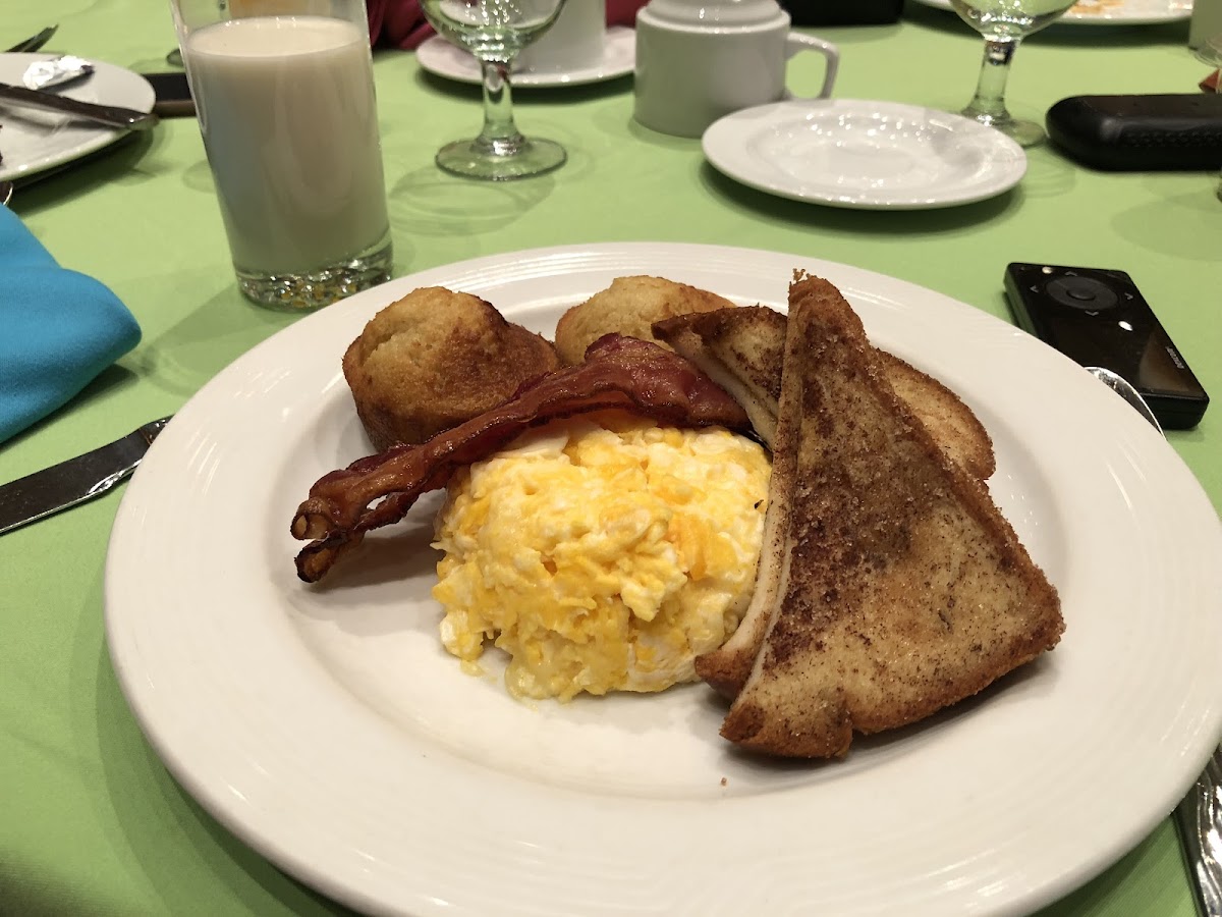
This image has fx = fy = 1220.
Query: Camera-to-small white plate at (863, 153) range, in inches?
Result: 22.7 inches.
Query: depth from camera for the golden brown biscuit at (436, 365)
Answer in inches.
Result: 14.5 inches.
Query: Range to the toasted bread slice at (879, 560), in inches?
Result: 11.7 inches.
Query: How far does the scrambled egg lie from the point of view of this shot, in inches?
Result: 12.3 inches.
